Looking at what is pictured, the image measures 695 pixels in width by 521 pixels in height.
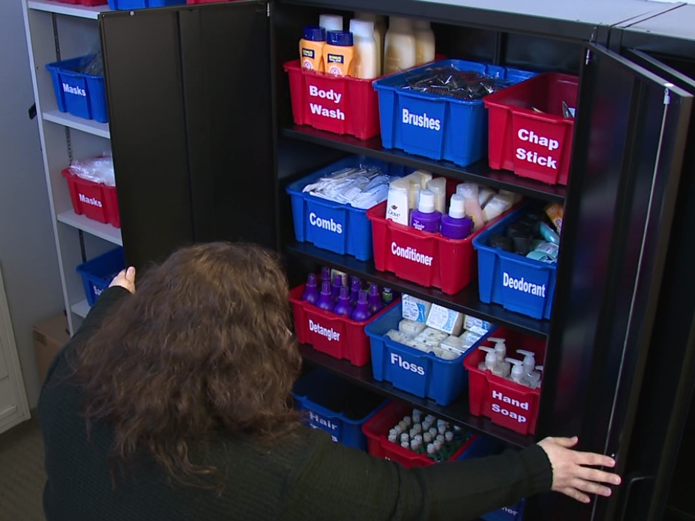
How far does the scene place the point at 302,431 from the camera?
4.00 feet

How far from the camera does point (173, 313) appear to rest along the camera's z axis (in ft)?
3.82

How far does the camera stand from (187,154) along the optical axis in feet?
6.51

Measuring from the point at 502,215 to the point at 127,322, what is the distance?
117 centimetres

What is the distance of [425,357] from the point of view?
2.14 meters

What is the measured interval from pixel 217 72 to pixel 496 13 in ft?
2.46

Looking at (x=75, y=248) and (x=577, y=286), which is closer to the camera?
(x=577, y=286)

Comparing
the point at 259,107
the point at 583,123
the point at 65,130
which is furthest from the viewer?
the point at 65,130

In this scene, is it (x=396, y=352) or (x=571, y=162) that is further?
(x=396, y=352)

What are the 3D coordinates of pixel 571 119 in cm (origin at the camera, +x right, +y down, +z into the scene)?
(51, -32, 167)

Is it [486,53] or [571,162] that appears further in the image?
[486,53]

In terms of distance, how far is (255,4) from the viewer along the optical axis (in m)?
2.02

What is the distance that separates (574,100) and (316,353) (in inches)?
44.4

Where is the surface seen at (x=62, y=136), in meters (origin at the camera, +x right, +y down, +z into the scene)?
(-1.03, -0.45, 2.75)

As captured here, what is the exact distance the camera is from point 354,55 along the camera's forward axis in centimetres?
202

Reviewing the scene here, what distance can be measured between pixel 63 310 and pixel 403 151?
6.22ft

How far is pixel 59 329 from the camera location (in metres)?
3.08

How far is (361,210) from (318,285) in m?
0.43

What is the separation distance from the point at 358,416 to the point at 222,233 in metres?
0.81

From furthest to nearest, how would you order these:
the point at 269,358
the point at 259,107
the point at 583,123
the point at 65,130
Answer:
the point at 65,130, the point at 259,107, the point at 583,123, the point at 269,358

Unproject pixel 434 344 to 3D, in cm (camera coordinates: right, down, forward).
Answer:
(27, 26, 226)

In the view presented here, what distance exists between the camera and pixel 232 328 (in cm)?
116

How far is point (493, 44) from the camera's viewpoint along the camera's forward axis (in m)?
2.13
